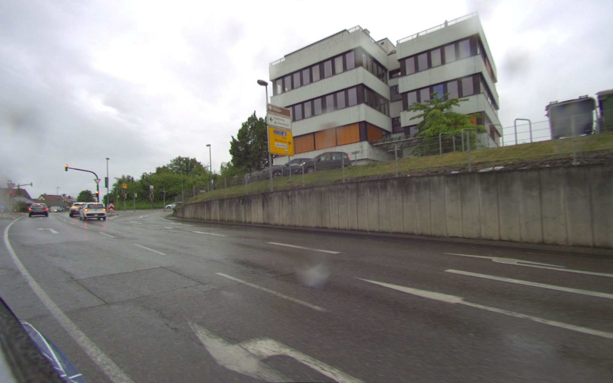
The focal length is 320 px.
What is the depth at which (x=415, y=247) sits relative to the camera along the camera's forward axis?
1079cm

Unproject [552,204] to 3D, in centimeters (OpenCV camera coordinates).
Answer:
(645, 36, 818)

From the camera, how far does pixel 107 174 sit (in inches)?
1876

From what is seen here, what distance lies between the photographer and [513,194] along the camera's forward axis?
883 cm

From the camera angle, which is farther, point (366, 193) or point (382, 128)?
point (382, 128)

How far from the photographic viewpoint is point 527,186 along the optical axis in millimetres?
8601

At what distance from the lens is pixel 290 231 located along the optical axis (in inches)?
582

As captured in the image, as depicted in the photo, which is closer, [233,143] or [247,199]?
[247,199]

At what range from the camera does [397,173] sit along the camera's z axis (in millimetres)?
11756

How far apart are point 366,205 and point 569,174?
621 centimetres

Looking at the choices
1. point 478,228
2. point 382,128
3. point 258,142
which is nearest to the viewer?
point 478,228

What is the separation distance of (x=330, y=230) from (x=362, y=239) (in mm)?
1901

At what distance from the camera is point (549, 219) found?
324 inches

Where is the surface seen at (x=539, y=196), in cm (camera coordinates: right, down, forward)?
(627, 17, 840)

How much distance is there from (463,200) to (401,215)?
7.04 ft

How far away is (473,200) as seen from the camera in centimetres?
959

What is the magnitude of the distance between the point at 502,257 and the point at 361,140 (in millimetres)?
19316

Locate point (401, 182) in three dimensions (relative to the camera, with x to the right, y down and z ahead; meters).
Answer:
(3.55, -0.27, 11.32)

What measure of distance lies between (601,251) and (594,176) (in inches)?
67.8

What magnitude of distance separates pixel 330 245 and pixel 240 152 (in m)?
26.7

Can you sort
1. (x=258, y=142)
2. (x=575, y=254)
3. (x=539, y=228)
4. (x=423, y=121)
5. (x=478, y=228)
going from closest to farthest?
(x=575, y=254) → (x=539, y=228) → (x=478, y=228) → (x=423, y=121) → (x=258, y=142)

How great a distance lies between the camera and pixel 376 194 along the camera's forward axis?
12053 millimetres

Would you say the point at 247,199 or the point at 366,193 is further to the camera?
the point at 247,199
